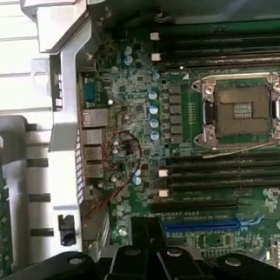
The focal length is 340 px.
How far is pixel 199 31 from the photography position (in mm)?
352

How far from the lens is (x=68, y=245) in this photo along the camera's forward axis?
0.211 metres

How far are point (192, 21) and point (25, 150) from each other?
0.225 meters

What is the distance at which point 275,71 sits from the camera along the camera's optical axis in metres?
0.355

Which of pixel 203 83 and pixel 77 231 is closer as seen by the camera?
pixel 77 231

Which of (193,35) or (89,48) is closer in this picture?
(89,48)

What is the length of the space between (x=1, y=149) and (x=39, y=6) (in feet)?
0.583

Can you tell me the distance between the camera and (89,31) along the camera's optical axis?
0.716 feet

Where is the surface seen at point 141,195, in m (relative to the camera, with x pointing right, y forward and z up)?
(0.001, 0.363, -0.058)

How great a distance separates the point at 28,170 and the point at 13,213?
50 millimetres

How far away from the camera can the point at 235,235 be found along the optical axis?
368 millimetres

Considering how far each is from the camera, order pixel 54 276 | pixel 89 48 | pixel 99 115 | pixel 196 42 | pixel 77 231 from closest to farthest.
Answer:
pixel 54 276, pixel 77 231, pixel 89 48, pixel 99 115, pixel 196 42

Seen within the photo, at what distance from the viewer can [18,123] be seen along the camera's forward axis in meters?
0.370

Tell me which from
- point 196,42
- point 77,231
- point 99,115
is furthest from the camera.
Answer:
point 196,42

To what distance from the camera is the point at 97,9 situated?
0.214 metres

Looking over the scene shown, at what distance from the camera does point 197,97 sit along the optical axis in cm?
35.6

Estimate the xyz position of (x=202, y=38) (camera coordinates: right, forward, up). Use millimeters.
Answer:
(63, 351, 104)

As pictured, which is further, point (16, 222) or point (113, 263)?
point (16, 222)

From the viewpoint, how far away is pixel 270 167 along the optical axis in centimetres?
36.0

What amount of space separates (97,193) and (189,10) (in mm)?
200

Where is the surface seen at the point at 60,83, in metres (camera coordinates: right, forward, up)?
(-0.052, 0.220, 0.037)

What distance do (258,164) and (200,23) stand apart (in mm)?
156

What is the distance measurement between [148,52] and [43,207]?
20.5 centimetres
